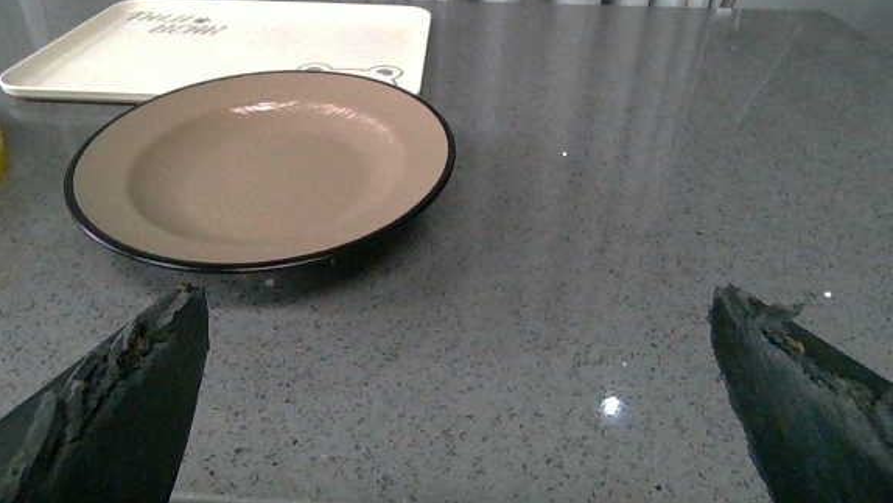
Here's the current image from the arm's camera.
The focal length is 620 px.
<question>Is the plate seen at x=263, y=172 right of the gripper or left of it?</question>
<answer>left</answer>
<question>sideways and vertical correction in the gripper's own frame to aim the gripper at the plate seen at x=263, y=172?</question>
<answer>left: 9.5 cm / down: 13.8 cm</answer>
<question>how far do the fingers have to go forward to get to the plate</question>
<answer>about 27.1 cm</answer>
